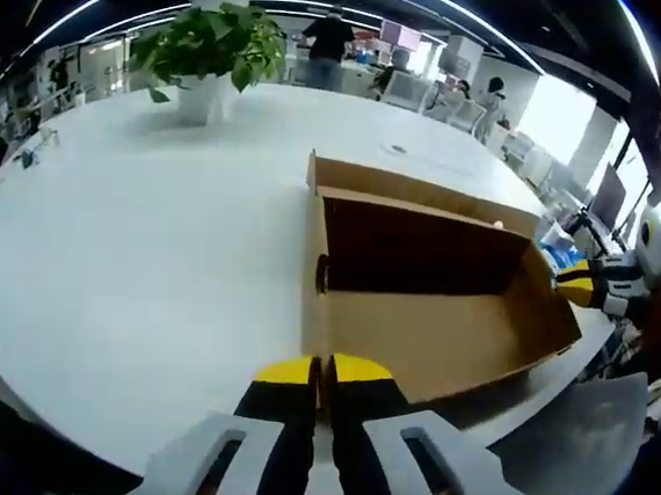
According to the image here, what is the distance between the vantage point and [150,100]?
59.9 centimetres

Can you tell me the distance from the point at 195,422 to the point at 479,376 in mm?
258

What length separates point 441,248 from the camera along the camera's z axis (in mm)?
233

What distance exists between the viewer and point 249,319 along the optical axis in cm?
20.3

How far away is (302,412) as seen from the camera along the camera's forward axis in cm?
6.6

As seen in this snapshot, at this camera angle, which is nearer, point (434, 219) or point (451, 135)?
point (434, 219)

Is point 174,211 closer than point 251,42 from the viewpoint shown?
Yes

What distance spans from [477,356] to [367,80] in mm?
3192

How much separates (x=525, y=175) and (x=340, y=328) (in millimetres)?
5203

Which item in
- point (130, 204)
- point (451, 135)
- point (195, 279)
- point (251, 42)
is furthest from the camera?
point (451, 135)

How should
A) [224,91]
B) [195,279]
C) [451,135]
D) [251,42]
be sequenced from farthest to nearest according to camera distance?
[451,135] > [224,91] > [251,42] > [195,279]

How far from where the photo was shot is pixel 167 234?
9.50 inches

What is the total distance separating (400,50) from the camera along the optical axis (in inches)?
79.16

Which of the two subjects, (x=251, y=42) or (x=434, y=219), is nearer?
(x=434, y=219)

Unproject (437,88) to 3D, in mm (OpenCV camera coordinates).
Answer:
(1565, -2287, 2741)

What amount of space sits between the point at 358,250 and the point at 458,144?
2.830ft

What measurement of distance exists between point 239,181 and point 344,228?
20.9 cm

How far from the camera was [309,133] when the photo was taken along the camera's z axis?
19.94 inches

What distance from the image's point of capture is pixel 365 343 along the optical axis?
0.649 feet

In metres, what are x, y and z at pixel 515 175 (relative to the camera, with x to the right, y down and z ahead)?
(0.812, -0.313, 0.812)

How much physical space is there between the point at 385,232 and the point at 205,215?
0.704 ft

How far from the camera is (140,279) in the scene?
7.67 inches

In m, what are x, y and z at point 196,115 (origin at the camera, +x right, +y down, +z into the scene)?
(-0.309, -0.308, 0.445)
